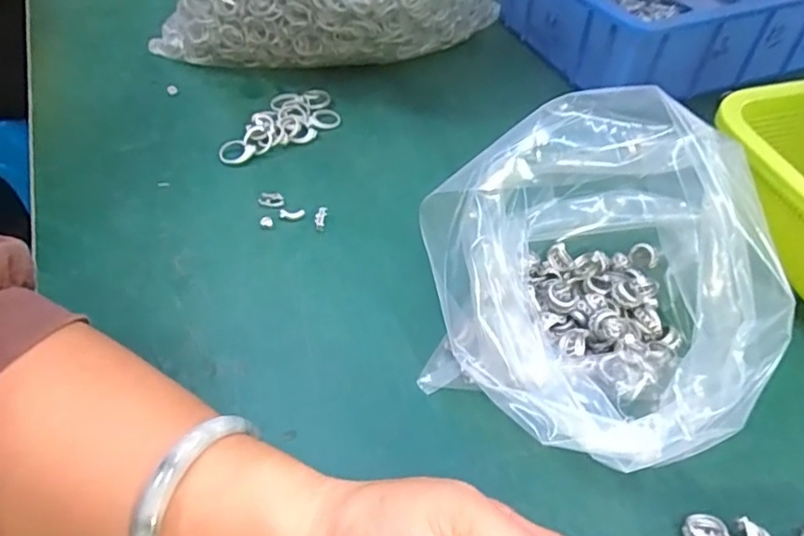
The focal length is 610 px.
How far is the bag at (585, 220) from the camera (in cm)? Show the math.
Edge pixels: (619, 86), (619, 472)
Real span ≈ 18.0 cm
Apparent span = 472 − 86 = 386 px
Distance from the camera = focal length × real span / apparent span = 610 × 18.0 / 386 = 28.4 cm
